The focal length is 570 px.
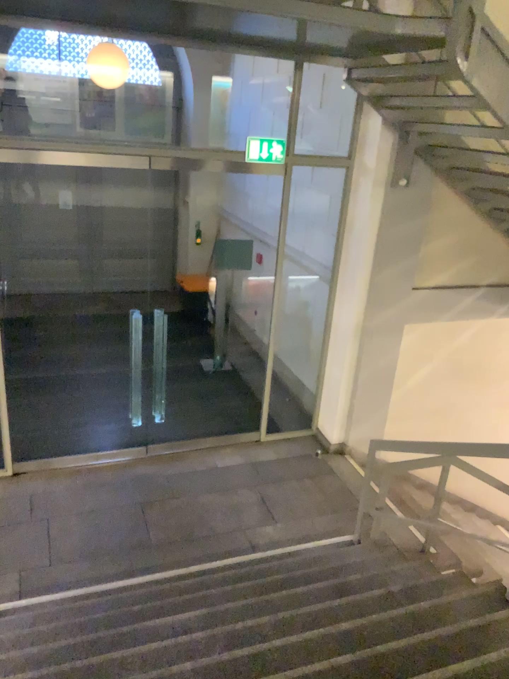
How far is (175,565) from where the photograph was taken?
4.17 meters

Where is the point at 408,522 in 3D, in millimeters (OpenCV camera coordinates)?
(1291, 1587, 4734)

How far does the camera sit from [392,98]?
4.39 meters

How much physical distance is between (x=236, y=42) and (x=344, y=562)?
3692 mm

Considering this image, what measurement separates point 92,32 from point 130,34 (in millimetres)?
242

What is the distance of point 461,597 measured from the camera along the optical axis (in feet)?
10.1

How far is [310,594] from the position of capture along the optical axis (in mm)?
3270

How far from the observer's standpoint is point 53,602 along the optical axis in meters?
3.61

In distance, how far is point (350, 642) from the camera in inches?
103

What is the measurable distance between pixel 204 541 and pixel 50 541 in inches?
47.6

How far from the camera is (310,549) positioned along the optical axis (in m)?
4.25

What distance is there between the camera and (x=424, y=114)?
441cm

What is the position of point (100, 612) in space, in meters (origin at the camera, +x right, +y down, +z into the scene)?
(-0.90, 1.65, 3.33)

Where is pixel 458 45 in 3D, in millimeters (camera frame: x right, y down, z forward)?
(1161, -1623, 3213)

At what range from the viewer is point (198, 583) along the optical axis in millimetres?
3693
